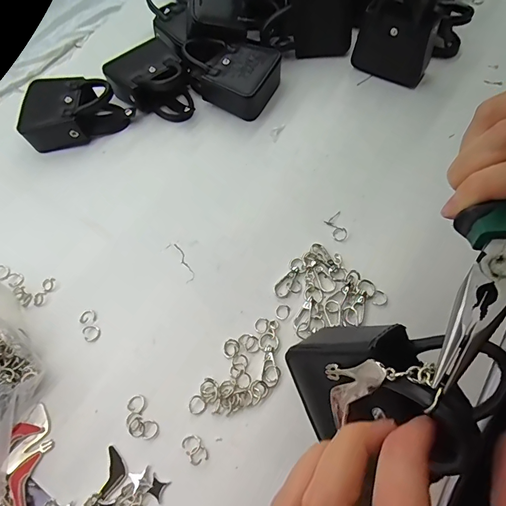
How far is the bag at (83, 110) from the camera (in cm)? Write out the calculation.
Endpoints: (20, 134), (135, 111)
Actual span ≈ 12.4 cm
Span in the image = sqrt((135 - 20)^2 + (134 - 111)^2) = 117 px
Focal length ≈ 380 px
Depth = focal length * actual span / span in the image = 380 * 12.4 / 117 = 40.3 cm
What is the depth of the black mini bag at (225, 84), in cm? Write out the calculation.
Endpoints: (183, 55), (281, 55)
Actual span ≈ 10.6 cm
Span in the image = 281 - 183 = 98 px
Depth = focal length * actual span / span in the image = 380 * 10.6 / 98 = 41.1 cm
